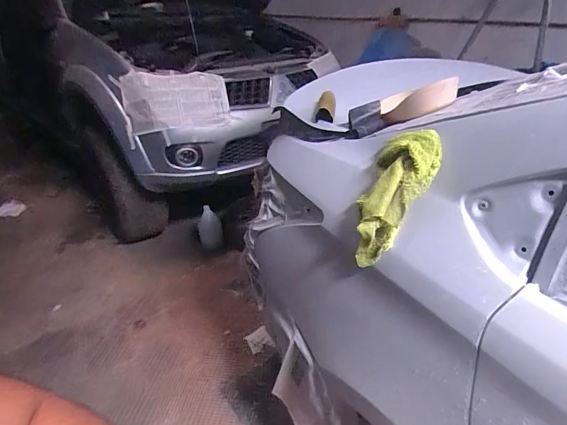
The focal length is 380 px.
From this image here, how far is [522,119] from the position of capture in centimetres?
55.8

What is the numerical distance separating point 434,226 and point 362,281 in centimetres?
19.6

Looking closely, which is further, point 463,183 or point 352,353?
point 352,353

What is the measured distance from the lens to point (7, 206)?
2.356 metres

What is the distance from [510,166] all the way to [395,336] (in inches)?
14.69

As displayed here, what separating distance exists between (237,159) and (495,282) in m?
1.534

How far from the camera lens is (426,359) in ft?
2.119

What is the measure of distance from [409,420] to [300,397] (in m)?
0.414

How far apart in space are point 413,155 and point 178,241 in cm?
179.2

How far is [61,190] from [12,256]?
1.791 feet

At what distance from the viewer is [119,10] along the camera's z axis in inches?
64.90

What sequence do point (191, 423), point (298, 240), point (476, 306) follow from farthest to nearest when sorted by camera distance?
point (191, 423)
point (298, 240)
point (476, 306)

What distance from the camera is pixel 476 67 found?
1.141 m

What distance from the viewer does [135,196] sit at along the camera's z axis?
1.928 metres

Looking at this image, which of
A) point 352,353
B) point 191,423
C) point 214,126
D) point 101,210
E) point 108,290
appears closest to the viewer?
point 352,353

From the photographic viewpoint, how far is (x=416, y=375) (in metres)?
0.660

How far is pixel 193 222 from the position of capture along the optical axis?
228.7 centimetres

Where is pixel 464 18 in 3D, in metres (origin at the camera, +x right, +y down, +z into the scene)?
(0.993, -1.066, 1.995)

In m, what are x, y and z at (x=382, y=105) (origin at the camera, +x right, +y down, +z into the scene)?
(0.252, -0.270, 0.933)

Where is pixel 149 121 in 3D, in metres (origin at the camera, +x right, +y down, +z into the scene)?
(-0.570, -0.391, 1.673)

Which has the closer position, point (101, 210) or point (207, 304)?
point (207, 304)

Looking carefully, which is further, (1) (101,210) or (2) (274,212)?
(1) (101,210)

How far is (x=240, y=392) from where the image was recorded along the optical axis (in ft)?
5.007
